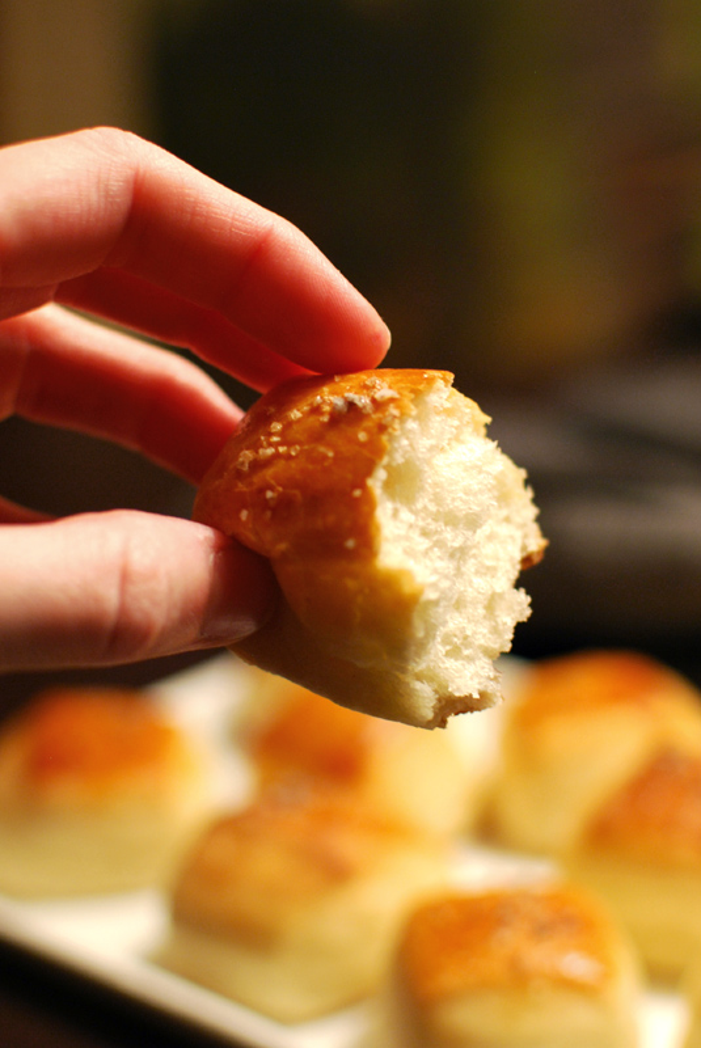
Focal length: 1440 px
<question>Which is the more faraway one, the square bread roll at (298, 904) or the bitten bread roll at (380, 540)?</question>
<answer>The square bread roll</answer>
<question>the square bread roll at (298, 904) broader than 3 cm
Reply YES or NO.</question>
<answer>YES</answer>
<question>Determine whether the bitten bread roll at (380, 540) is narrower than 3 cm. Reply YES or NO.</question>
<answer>NO</answer>
